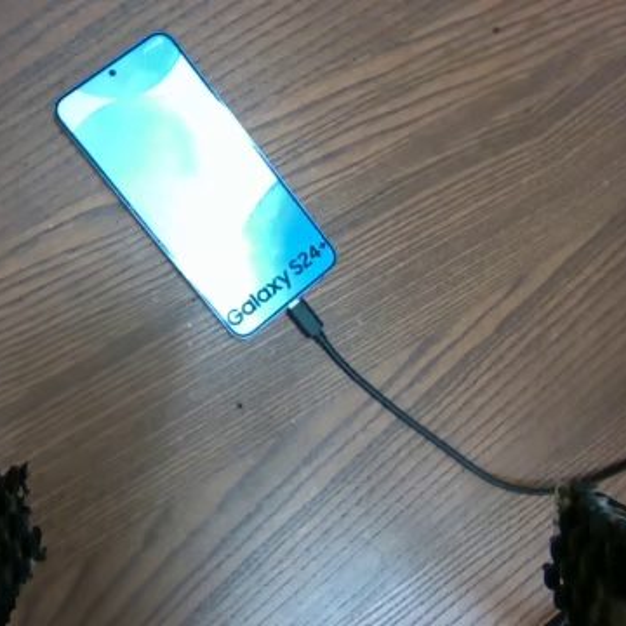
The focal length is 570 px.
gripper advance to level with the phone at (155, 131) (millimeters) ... 240
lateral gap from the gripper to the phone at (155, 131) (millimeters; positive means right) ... -76
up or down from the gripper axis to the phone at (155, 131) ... up
